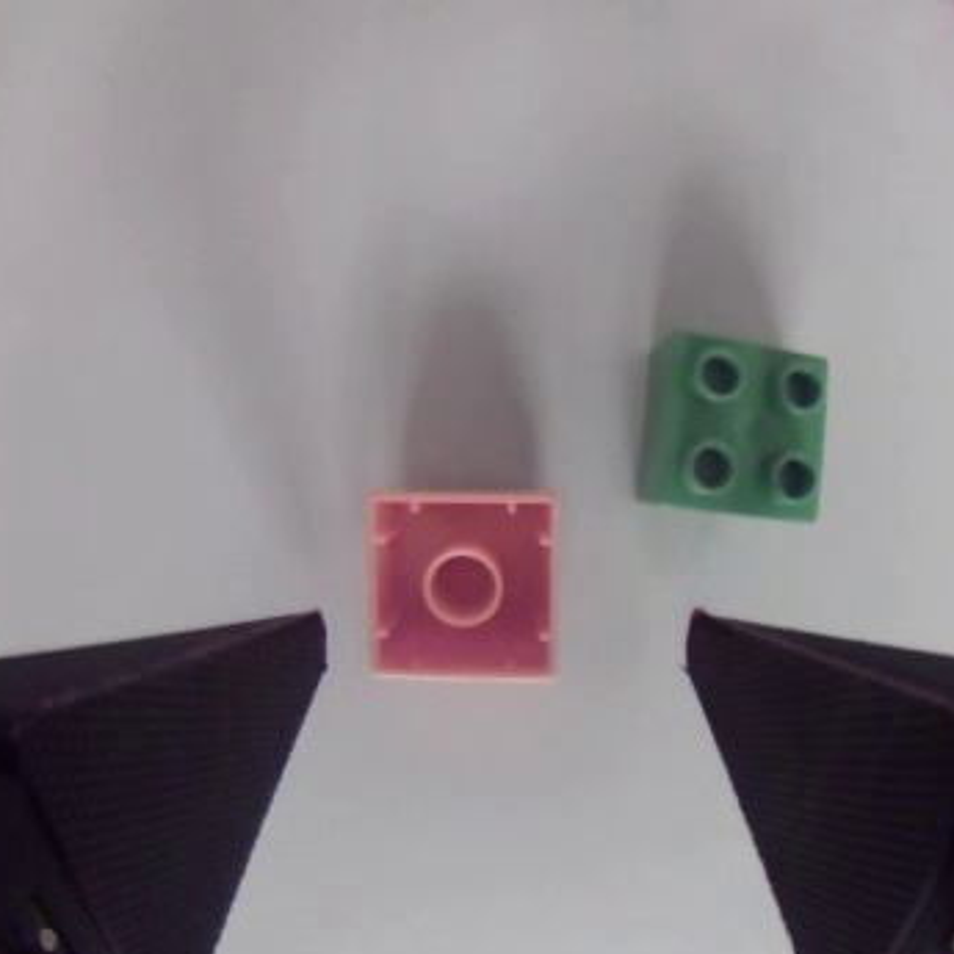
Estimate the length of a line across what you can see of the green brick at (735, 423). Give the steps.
True span: about 3.1 cm
Endpoints: (725, 514), (745, 340)
Apparent span = sqrt((745 - 725)^2 + (514 - 340)^2) = 175 px
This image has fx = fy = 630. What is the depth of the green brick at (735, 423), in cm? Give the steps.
Depth = focal length * true span / apparent span = 630 * 3.1 / 175 = 11.2 cm
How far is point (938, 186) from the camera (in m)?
0.128
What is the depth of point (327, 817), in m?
0.122
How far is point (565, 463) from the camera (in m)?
0.124
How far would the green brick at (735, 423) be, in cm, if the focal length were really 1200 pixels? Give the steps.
Depth = focal length * true span / apparent span = 1200 * 3.1 / 175 = 21.3 cm
